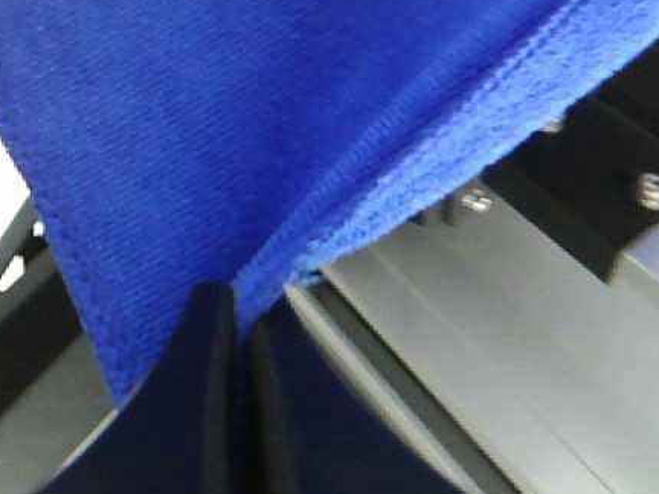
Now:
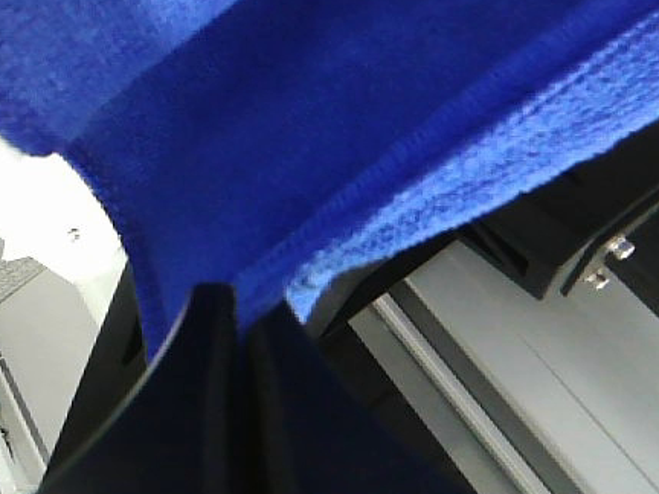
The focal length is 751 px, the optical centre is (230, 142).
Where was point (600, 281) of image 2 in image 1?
[480, 203]
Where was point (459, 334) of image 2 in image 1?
[367, 311]
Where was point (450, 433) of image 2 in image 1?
hidden
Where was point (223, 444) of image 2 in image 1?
on the gripper
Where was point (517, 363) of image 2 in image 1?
[423, 333]
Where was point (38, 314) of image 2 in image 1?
out of view
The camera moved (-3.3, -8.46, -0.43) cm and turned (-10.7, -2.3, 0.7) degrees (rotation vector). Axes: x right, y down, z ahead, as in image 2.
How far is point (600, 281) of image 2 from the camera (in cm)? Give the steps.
In image 1: (480, 203)
Lens distortion: small
Without the rotation = (480, 203) rotated by (10.7, 2.3, -0.7) degrees = (515, 59)
Parallax in y = 59 − 281 = -222 px
Pixels from centre = 59 − 142 = -83 px
Depth = (focal length × move down − pixels from centre × move ahead) ÷ parallax = (751 × (-8.46) − (-83) × (-0.43)) ÷ (-222) = (-6353.46 − 35.69) ÷ (-222) = -6389.15 ÷ (-222) = 28.8 cm
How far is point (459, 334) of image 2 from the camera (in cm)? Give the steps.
In image 1: (367, 311)
Lens distortion: small
Without the rotation = (367, 311) rotated by (10.7, 2.3, -0.7) degrees = (396, 167)
Parallax in y = 167 − 334 = -167 px
Pixels from centre = 167 − 142 = 25 px
Depth = (focal length × move down − pixels from centre × move ahead) ÷ parallax = (751 × (-8.46) − 25 × (-0.43)) ÷ (-167) = (-6353.46 − (-10.75)) ÷ (-167) = -6342.71 ÷ (-167) = 38.0 cm
